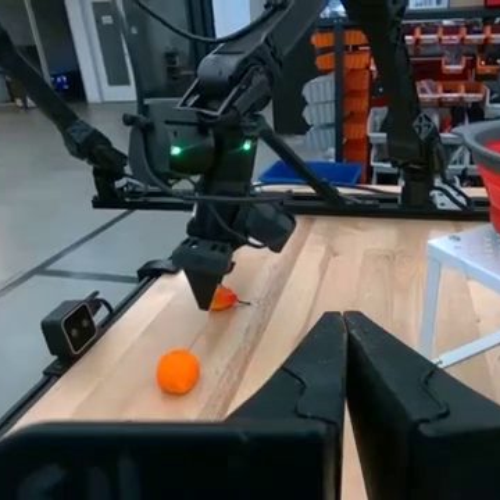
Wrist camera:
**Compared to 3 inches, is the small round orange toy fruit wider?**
No

